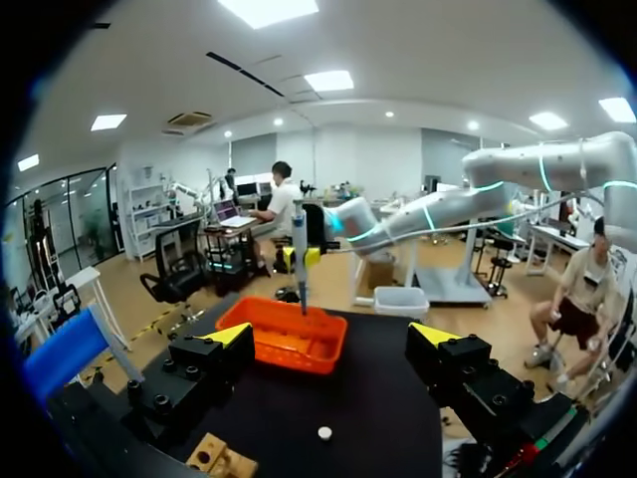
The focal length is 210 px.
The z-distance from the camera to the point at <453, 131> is 3.95 m.
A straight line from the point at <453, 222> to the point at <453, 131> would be 5.25 m long.
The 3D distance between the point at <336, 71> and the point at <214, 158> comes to 4.61 m.
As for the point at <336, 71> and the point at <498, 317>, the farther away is the point at <336, 71>.
